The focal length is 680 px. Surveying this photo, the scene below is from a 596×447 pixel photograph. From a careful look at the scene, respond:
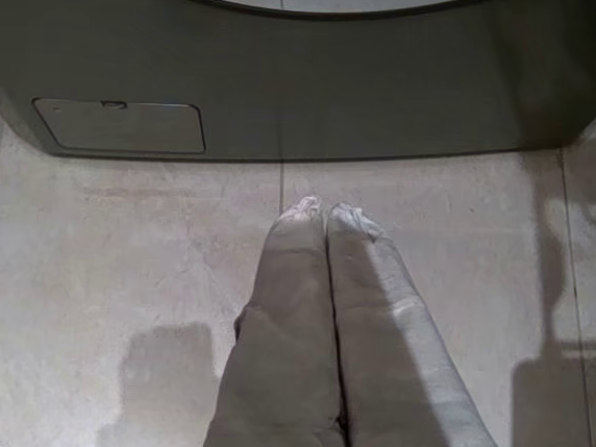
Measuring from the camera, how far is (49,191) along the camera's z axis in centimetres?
77.6

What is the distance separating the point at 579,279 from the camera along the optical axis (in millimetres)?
780

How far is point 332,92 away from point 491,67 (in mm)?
141

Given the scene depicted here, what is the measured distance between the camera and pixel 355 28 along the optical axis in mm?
552

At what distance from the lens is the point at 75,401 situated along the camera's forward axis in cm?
70.5

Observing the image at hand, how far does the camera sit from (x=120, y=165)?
792mm

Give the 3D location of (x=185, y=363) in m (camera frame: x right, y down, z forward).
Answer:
(-0.122, 0.150, 0.726)

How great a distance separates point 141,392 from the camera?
713 millimetres

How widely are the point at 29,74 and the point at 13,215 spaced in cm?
21.5

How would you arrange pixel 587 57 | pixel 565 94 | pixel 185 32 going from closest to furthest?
pixel 185 32, pixel 587 57, pixel 565 94

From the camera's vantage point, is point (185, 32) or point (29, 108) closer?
point (185, 32)

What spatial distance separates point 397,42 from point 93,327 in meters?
0.43

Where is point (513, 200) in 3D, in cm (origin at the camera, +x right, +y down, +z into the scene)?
(24.6, -2.6, 80.7)

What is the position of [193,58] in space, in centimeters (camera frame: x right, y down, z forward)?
(-9.0, -13.9, 58.5)

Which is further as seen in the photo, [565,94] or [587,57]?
[565,94]

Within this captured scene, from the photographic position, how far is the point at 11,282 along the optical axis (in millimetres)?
740

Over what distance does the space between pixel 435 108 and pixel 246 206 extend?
9.26 inches

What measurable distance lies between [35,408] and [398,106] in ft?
1.59

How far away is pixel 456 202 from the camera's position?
0.80 metres

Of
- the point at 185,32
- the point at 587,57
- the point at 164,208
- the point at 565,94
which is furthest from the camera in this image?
the point at 164,208

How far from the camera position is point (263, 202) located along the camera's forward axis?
0.79 meters

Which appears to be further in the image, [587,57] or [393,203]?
[393,203]

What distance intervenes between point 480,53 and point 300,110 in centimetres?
17.4
